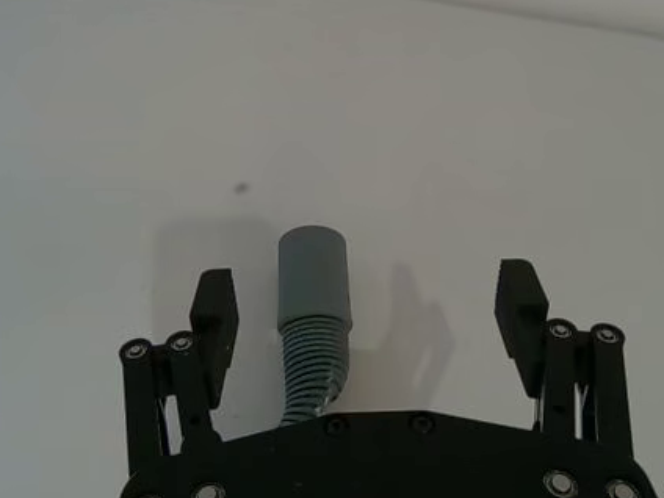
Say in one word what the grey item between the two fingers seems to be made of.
Plastic
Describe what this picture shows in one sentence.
A black two-fingered gripper is open over a plain pale surface, with the end of a grey ribbed hose between its fingers.
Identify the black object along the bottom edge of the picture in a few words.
A robotic gripper
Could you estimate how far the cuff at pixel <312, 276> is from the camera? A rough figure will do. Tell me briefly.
Around 22 centimeters.
